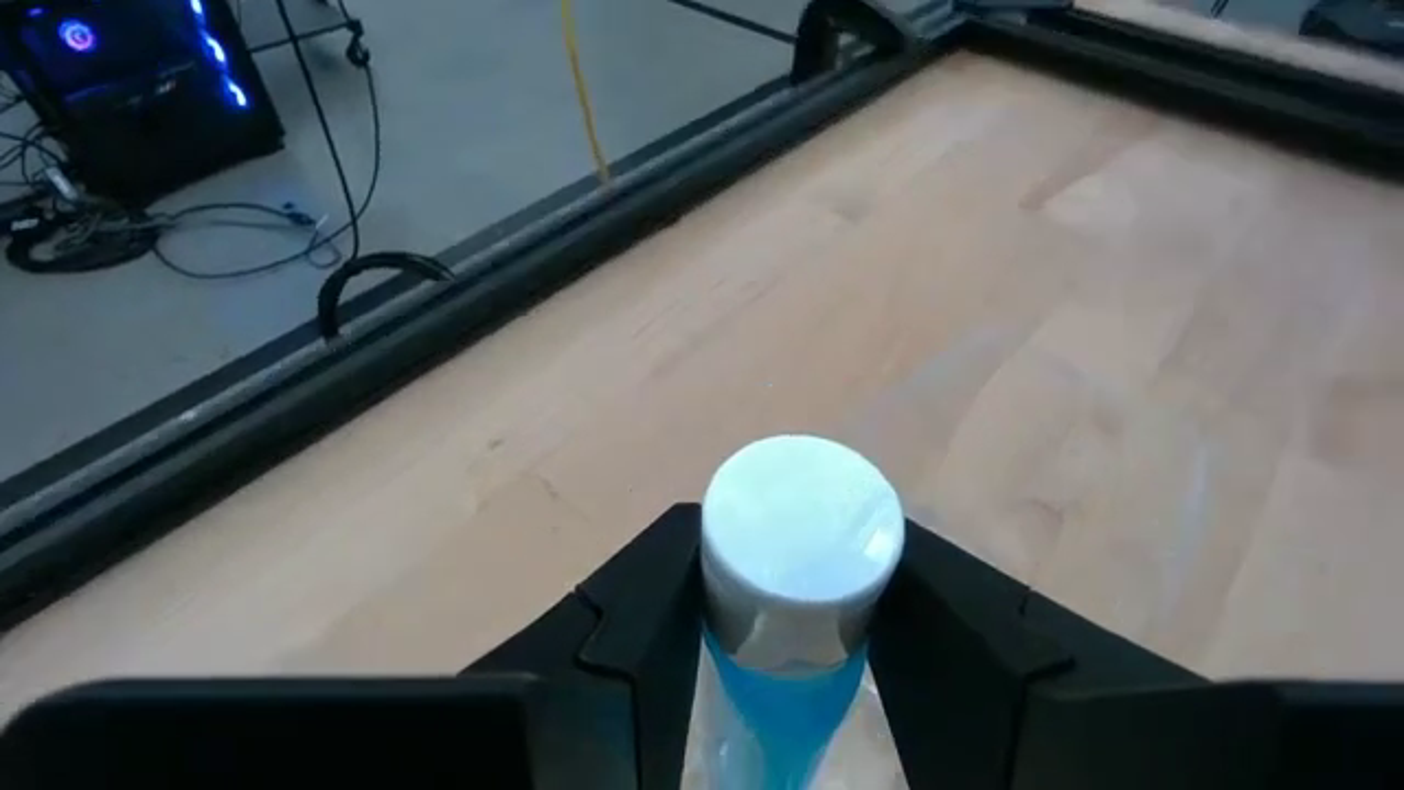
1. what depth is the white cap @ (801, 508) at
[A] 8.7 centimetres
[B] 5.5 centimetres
[A] 8.7 centimetres
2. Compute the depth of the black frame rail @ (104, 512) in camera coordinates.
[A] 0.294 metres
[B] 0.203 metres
[B] 0.203 metres
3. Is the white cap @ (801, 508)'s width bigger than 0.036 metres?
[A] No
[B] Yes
[A] No
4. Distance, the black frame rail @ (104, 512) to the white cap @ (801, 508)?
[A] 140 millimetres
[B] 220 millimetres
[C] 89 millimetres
[B] 220 millimetres
